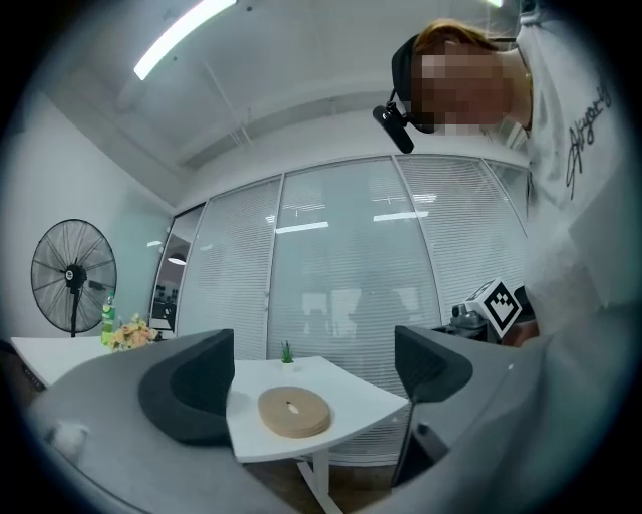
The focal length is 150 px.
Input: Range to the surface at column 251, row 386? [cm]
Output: 38.4 cm
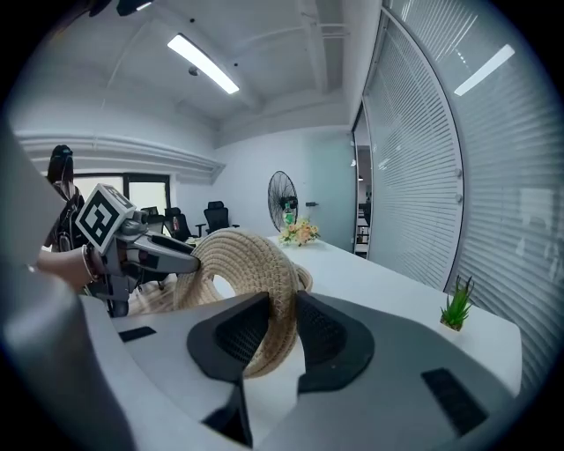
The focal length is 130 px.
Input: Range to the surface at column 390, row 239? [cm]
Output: 86.6 cm
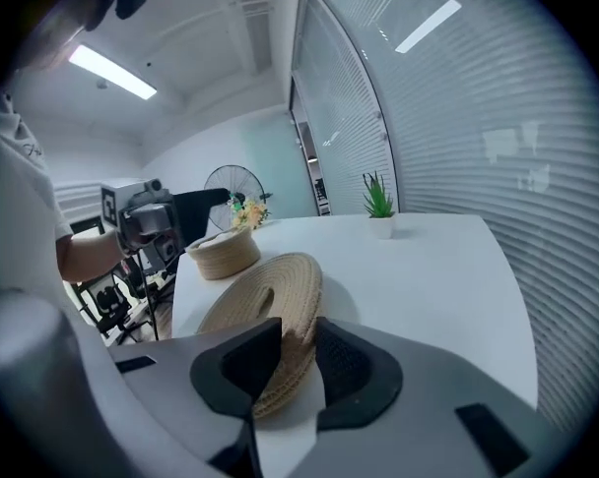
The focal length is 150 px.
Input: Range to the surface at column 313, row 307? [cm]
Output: 11.0 cm
